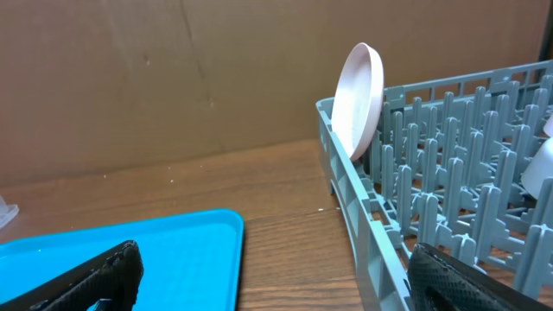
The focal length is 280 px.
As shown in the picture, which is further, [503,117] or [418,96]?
[418,96]

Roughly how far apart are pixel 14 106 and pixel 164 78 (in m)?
0.347

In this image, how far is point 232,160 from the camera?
603 mm

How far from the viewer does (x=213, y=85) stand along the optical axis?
0.577 m

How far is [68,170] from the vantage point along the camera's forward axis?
2.214 feet

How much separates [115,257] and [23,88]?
71.7 cm

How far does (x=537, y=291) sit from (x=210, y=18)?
571 millimetres

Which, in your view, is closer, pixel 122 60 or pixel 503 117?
pixel 503 117

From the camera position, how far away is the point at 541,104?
0.395m

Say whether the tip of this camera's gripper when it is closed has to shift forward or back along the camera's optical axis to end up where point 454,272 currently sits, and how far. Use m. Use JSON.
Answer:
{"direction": "back", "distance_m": 0.023}

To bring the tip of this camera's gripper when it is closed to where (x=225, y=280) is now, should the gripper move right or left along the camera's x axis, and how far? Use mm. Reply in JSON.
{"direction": "left", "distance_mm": 54}

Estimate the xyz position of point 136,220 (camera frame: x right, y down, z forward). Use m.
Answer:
(-0.226, 0.110, 0.460)

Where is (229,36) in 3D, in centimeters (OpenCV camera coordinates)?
(-8.6, -22.6, 53.6)

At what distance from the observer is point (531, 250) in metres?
0.200

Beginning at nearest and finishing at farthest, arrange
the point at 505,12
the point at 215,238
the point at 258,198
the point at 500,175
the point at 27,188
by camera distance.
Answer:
the point at 500,175, the point at 215,238, the point at 258,198, the point at 505,12, the point at 27,188

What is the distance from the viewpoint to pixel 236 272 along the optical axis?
1.002 feet

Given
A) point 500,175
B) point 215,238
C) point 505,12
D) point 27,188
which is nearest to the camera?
point 500,175

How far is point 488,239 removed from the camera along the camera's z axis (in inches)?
10.25

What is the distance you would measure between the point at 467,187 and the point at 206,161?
478 millimetres

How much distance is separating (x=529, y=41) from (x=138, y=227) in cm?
77.6

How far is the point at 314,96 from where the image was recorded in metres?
0.588

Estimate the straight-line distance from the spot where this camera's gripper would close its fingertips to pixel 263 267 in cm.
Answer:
25.0

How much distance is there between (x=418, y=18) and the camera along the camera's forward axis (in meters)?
0.520

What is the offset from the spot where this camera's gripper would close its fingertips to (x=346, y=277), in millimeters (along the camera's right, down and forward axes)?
(76, 94, 197)

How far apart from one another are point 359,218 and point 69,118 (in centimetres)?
65.8

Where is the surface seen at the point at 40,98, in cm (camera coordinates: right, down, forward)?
(-50.1, -12.1, 59.4)

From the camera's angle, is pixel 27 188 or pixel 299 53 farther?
pixel 27 188
